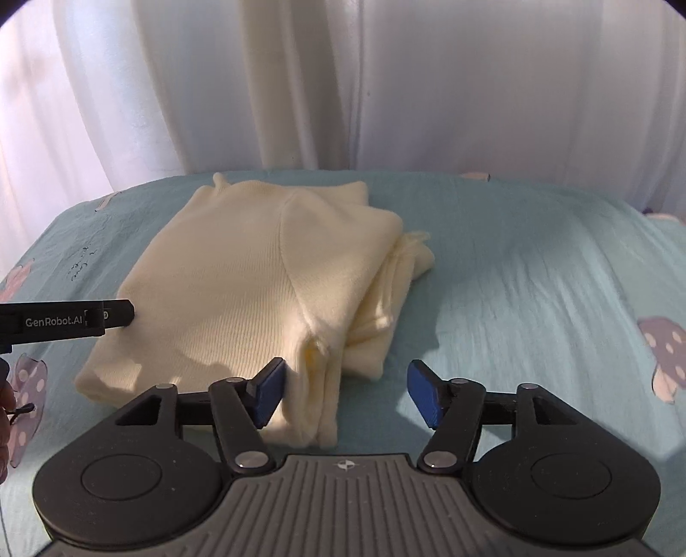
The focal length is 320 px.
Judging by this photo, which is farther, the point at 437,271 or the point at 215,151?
the point at 215,151

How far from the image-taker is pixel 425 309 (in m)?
0.215

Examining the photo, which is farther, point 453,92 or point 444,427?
point 453,92

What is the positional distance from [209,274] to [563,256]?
0.288 meters

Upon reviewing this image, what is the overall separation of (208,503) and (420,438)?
0.137 m

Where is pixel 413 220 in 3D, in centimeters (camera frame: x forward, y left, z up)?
(29.4, -7.0, 6.5)

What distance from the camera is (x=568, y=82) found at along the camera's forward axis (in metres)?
0.297

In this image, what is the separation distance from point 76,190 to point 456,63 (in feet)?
2.643

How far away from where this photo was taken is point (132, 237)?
1.184ft

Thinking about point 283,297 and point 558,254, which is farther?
point 558,254

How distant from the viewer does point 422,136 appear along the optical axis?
42.5cm

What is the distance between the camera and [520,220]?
27.8cm

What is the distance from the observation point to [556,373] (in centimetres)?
16.2

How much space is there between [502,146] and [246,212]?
38.3cm

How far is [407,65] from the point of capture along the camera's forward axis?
0.352 m

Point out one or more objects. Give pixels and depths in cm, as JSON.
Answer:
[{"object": "sheet", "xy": [536, 278], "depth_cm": 22.1}, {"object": "sweater", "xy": [239, 275], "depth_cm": 20.0}]

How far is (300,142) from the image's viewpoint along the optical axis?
43.0 cm

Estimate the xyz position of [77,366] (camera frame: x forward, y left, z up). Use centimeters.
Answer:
(20.2, 22.4, -6.6)
